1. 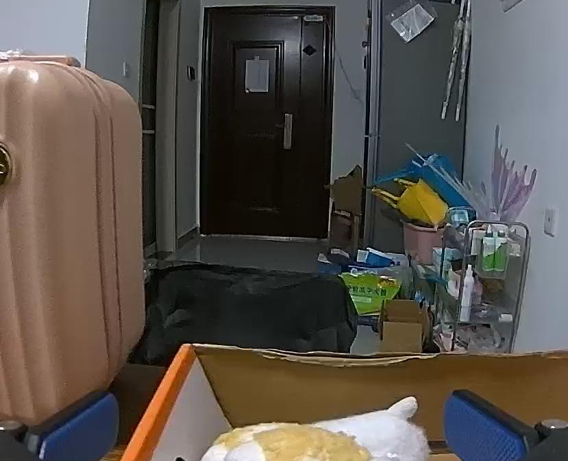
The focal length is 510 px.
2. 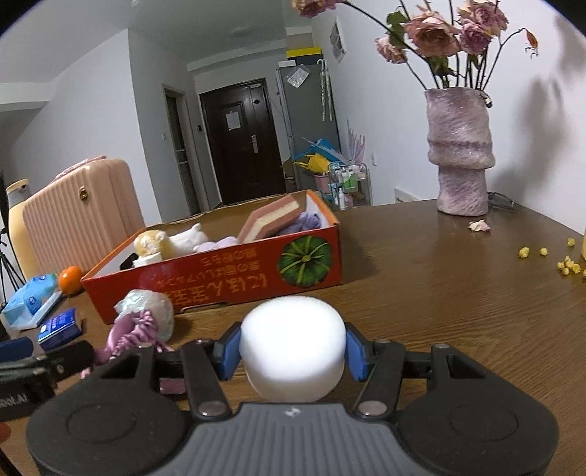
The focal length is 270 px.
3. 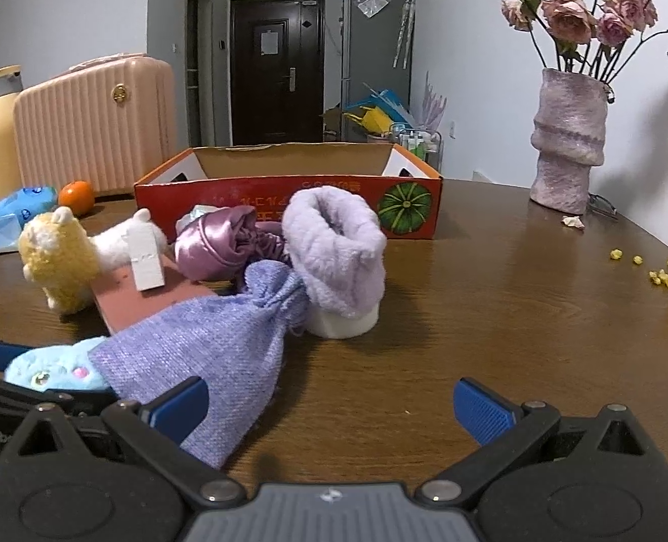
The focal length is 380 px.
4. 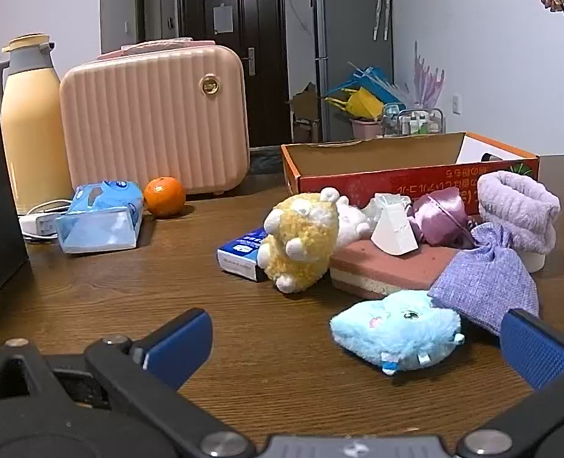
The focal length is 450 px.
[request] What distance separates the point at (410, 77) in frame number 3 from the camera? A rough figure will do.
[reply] Around 2.7 m.
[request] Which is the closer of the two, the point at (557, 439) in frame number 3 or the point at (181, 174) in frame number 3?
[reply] The point at (557, 439) in frame number 3.
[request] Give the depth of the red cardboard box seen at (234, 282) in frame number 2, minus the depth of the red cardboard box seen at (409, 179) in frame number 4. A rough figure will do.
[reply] -0.2 m.
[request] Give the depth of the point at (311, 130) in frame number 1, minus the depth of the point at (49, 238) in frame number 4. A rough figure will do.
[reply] 3.9 m.
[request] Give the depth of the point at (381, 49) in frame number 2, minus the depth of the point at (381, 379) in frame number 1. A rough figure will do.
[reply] 0.1 m.
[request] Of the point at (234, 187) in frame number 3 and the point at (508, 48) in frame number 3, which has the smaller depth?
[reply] The point at (234, 187) in frame number 3.
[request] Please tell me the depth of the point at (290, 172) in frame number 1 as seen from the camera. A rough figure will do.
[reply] Around 4.6 m.
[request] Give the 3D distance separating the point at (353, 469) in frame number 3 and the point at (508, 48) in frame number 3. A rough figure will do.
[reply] Around 1.5 m.
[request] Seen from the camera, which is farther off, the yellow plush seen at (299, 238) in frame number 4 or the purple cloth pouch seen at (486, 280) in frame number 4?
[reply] The yellow plush.
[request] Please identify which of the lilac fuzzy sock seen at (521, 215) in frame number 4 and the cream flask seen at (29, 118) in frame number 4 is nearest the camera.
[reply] The lilac fuzzy sock.
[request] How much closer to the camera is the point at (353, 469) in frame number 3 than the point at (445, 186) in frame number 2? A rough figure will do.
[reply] 0.3 m.
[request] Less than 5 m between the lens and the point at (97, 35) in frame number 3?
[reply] Yep.
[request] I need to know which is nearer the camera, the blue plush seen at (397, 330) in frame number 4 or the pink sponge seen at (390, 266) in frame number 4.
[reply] The blue plush.
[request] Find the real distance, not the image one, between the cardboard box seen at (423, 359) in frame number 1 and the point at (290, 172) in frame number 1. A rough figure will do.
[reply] Around 4.4 m.
